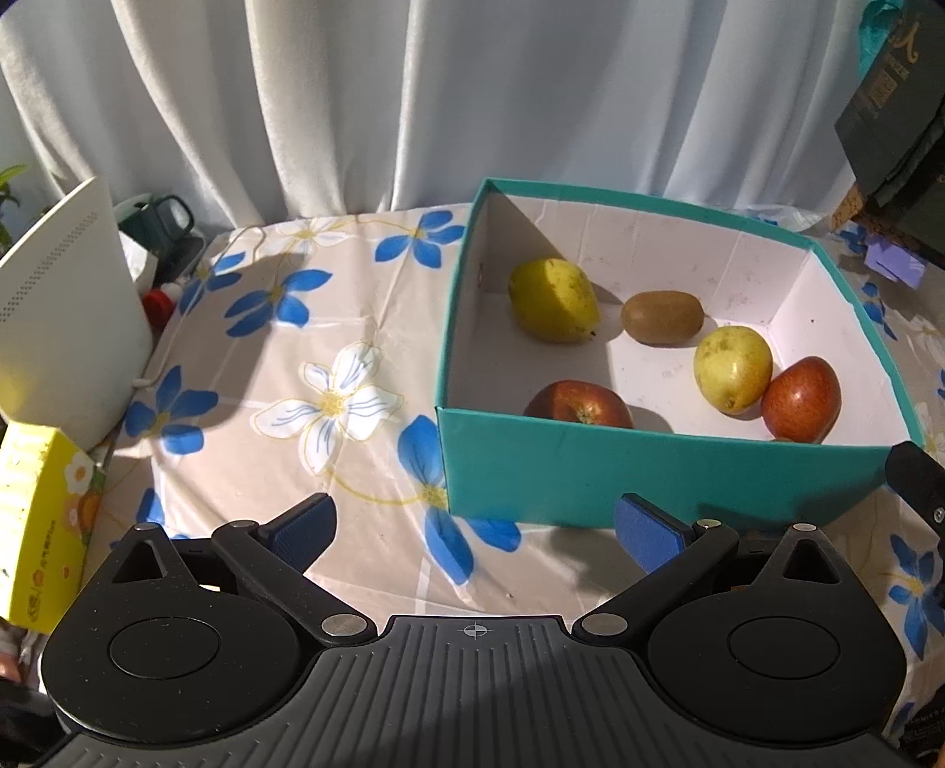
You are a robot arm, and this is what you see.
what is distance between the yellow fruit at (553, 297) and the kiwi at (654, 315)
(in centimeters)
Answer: 8.5 centimeters
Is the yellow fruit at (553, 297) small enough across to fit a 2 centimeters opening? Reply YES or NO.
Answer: NO
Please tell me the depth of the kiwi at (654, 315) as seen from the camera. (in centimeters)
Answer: 31.7 centimeters
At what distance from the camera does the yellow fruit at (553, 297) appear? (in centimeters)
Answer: 30.3 centimeters
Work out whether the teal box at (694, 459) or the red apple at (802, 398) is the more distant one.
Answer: the red apple
